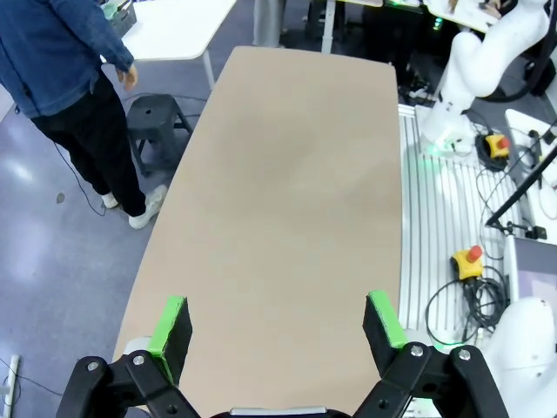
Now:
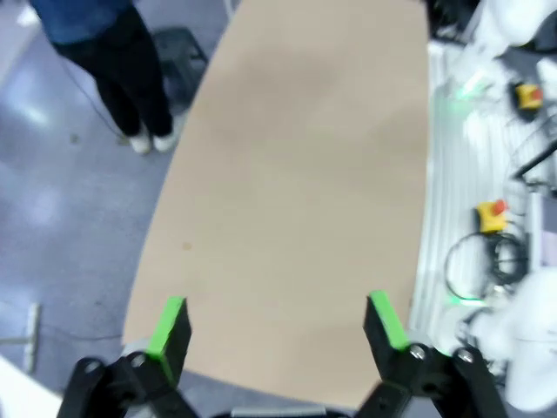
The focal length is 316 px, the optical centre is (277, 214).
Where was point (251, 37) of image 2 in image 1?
[233, 104]
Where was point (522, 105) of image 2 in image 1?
[492, 155]
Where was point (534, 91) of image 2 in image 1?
[502, 139]
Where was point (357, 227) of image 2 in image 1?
[336, 281]
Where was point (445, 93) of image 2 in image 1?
[416, 152]
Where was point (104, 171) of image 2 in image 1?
[87, 231]
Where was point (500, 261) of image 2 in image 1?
[482, 305]
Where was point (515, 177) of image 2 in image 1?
[491, 223]
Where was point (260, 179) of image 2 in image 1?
[242, 238]
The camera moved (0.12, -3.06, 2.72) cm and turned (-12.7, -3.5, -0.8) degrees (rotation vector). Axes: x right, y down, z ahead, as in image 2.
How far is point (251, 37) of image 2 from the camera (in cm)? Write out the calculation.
Same point in image 1: (233, 104)
Lens distortion: too large to triangulate
Depth by eye ≈ 81.0 cm
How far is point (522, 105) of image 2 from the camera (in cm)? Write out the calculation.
Same point in image 1: (492, 155)
Lens distortion: too large to triangulate
Depth by eye ≈ 81.8 cm
